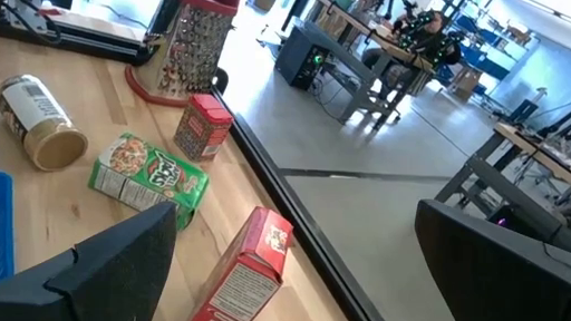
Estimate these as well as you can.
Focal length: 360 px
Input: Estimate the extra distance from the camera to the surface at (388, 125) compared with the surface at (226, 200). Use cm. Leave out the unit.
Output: 355.1
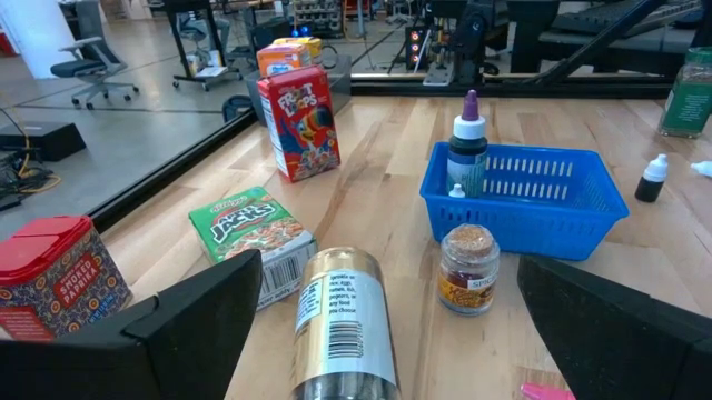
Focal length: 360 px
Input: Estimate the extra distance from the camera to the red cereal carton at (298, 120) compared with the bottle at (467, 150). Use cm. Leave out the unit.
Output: 10.2
